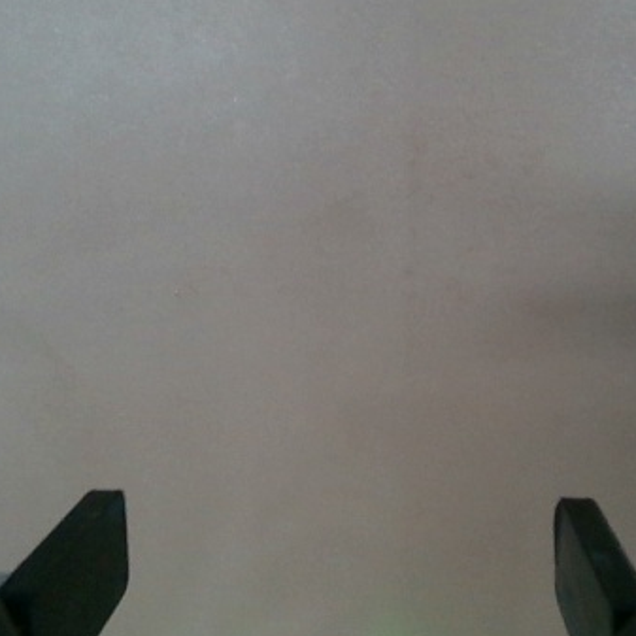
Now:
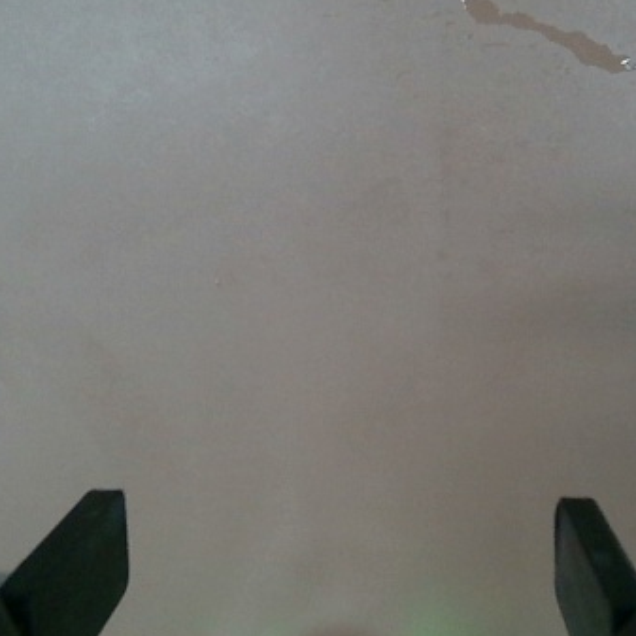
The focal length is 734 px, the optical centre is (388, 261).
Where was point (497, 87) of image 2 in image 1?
[468, 102]
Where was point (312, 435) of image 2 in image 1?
[271, 451]
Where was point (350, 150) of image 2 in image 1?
[315, 161]
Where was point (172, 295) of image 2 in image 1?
[130, 304]
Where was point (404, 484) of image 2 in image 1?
[365, 504]
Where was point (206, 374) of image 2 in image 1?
[164, 386]
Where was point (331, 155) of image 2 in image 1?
[296, 166]
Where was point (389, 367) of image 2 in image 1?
[352, 384]
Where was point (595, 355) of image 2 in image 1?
[563, 379]
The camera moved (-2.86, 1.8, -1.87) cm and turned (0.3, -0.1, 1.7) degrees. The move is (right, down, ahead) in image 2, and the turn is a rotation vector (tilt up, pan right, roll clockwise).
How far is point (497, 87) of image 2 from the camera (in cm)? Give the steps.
Same point in image 1: (468, 102)
Lens distortion: small
Corrected for the turn = (468, 102) rotated by (-0.3, 0.1, -1.7) degrees = (465, 104)
Disparity in x = 465 - 497 = -32 px
Pixels from centre = 465 - 388 = 77 px
Depth = (focal length * move right - pixels from centre * move ahead) / disparity = (734 * (-2.86) - 77 * (-1.87)) / (-32) = (-2099.24 - (-143.99)) / (-32) = -1955.25 / (-32) = 61.1 cm
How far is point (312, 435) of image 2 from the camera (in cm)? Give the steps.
Same point in image 1: (271, 451)
Lens distortion: small
Corrected for the turn = (271, 451) rotated by (-0.3, 0.1, -1.7) degrees = (278, 458)
Disparity in x = 278 - 312 = -34 px
Pixels from centre = 278 - 388 = -110 px
Depth = (focal length * move right - pixels from centre * move ahead) / disparity = (734 * (-2.86) - (-110) * (-1.87)) / (-34) = (-2099.24 - 205.7) / (-34) = -2304.94 / (-34) = 67.8 cm
